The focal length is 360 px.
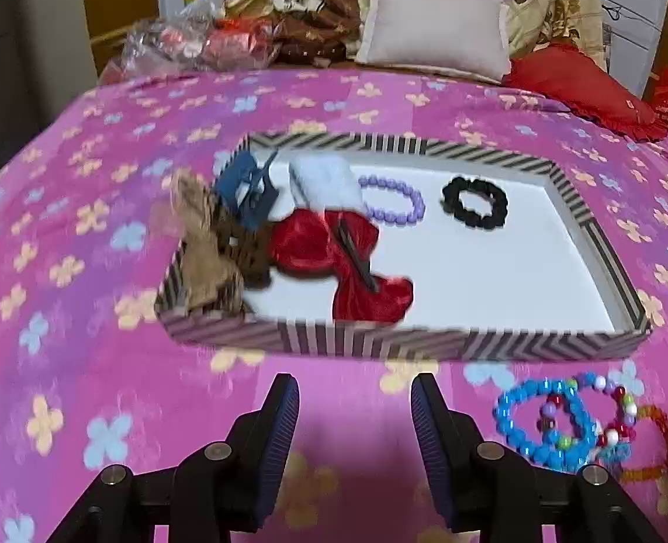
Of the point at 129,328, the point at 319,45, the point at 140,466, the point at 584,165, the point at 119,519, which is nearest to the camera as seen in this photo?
the point at 119,519

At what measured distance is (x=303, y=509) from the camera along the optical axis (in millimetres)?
152

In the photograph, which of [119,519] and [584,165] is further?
[584,165]

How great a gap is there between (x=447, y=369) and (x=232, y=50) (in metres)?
0.857

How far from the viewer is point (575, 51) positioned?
70.5cm

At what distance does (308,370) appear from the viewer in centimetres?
20.8

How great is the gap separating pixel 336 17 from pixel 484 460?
0.976 meters

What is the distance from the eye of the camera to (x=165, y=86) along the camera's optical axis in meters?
0.645

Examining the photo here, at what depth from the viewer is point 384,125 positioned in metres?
0.425

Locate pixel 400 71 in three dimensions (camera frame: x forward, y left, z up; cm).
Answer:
(78.9, -15.6, 50.3)

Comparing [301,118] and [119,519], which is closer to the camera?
[119,519]

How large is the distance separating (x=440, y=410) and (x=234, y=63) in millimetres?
878

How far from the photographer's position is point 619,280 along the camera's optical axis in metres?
0.219

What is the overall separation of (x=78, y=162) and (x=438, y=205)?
0.508 meters

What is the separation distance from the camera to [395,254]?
0.273 m

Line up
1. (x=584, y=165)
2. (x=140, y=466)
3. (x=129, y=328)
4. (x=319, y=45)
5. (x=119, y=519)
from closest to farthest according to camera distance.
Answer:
(x=119, y=519)
(x=140, y=466)
(x=129, y=328)
(x=584, y=165)
(x=319, y=45)

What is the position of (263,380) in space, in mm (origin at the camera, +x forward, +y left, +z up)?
(204, 43, -64)

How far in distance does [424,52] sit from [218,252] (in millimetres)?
808

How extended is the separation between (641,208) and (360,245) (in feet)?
1.342

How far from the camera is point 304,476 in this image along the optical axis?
164 mm

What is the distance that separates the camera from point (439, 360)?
207mm

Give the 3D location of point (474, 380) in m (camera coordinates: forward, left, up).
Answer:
(0.201, -0.086, -0.066)

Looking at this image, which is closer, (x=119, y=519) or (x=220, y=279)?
(x=119, y=519)
